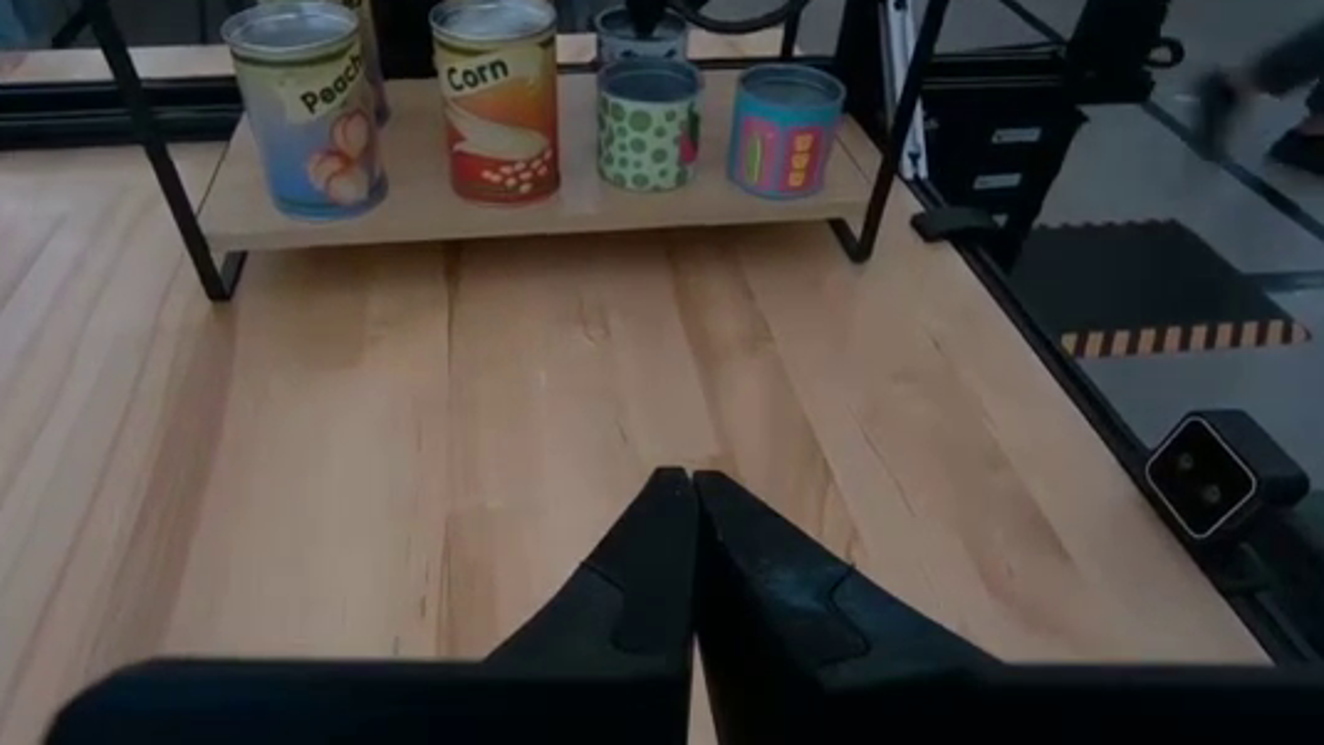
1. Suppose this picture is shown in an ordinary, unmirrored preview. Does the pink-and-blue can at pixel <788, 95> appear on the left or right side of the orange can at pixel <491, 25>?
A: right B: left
A
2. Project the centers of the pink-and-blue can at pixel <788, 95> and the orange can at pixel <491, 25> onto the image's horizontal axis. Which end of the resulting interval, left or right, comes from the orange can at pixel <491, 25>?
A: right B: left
B
